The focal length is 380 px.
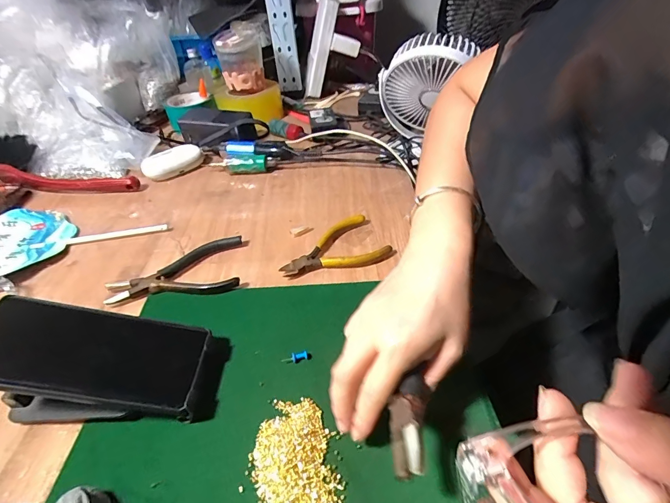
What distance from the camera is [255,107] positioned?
0.74 m

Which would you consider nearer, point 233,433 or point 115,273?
point 233,433

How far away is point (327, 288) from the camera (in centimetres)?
38.7

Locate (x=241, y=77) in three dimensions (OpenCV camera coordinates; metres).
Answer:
(-0.164, -0.305, 0.670)

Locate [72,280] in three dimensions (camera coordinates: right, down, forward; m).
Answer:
(-0.292, 0.032, 0.424)

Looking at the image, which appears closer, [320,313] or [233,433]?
[233,433]

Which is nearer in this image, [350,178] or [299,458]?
[299,458]

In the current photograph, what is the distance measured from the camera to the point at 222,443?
0.918ft

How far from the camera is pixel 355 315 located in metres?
0.29

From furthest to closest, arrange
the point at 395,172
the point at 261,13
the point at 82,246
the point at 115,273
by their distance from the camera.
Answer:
the point at 261,13, the point at 395,172, the point at 82,246, the point at 115,273

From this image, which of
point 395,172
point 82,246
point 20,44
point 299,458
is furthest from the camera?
point 20,44

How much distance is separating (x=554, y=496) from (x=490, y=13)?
82.6cm

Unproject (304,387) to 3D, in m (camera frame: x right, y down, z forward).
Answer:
(-0.025, 0.110, 0.309)

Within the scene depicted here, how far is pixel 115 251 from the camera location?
45.9cm

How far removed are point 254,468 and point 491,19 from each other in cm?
83.4

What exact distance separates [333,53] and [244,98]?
20.6 cm

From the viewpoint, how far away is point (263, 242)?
0.46 meters

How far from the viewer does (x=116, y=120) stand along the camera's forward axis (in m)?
0.56

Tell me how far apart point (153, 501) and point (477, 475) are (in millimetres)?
229

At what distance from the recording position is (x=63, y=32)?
70.2 centimetres

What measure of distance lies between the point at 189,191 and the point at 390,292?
0.41m

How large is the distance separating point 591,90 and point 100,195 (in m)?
0.60

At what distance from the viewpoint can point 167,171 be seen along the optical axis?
57.4 centimetres
